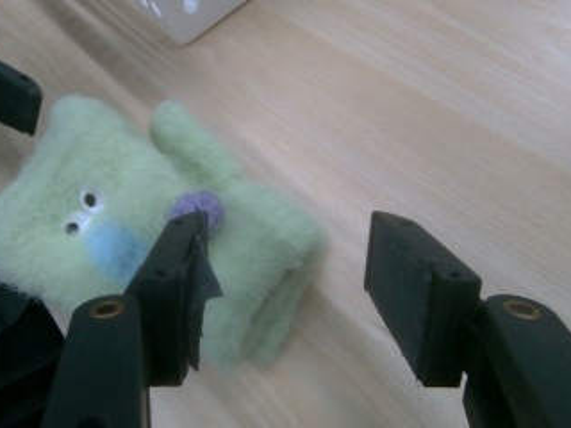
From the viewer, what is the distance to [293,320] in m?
0.149

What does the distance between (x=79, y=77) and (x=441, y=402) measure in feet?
0.813

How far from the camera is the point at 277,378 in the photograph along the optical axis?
0.462 ft

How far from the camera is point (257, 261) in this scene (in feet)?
0.460

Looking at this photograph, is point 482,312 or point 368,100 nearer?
point 482,312

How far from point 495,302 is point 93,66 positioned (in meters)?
0.244

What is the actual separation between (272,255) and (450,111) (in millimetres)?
106

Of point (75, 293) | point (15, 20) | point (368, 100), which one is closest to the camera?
point (75, 293)

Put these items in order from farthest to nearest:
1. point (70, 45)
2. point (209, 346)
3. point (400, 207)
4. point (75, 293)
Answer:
1. point (70, 45)
2. point (400, 207)
3. point (209, 346)
4. point (75, 293)

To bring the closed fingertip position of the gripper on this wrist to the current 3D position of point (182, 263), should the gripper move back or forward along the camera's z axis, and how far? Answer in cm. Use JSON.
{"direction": "back", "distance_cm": 3.9}

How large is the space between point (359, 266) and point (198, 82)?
132mm

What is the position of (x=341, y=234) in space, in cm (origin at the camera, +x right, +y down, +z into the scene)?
(2.2, 0.8, 16.1)

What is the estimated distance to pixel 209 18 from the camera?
0.716 feet

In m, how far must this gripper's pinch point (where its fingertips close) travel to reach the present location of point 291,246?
0.032

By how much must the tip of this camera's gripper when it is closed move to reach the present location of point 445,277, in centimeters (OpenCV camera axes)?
(2.9, 0.5, -4.1)

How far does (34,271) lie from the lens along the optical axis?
12.0cm

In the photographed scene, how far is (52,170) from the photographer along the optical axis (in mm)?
132

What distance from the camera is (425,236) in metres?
0.087

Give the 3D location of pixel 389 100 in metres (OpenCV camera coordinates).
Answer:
(0.048, -0.053, 0.186)

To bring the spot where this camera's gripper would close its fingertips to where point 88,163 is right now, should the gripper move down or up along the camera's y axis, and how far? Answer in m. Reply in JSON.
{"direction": "up", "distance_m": 0.025}

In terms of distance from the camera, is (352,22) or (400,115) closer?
(400,115)

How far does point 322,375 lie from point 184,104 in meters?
0.149

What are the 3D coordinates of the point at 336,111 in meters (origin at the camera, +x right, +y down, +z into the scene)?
(0.024, -0.049, 0.188)

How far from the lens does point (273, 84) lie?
201mm

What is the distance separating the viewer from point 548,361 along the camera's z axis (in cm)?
5.8

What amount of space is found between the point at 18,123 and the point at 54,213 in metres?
0.059

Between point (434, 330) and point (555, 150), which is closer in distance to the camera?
point (434, 330)
